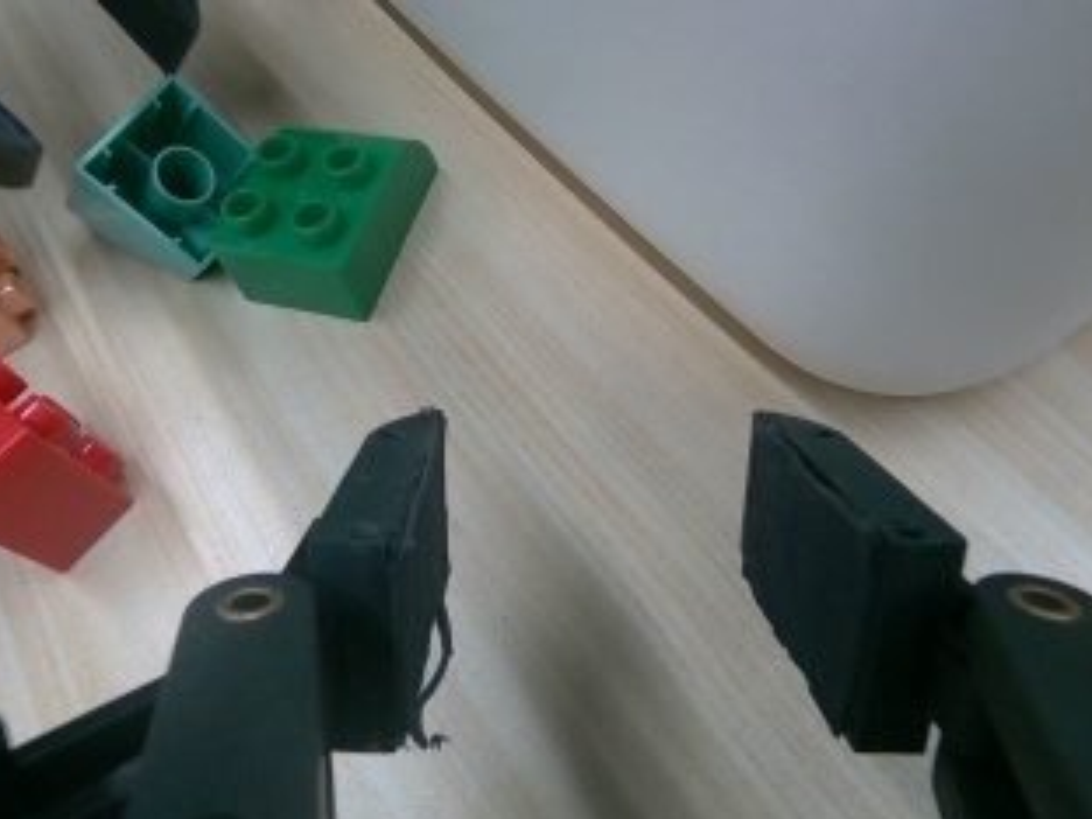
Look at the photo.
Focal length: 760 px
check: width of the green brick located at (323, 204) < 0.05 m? yes
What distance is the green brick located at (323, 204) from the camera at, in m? roughly 0.154 m
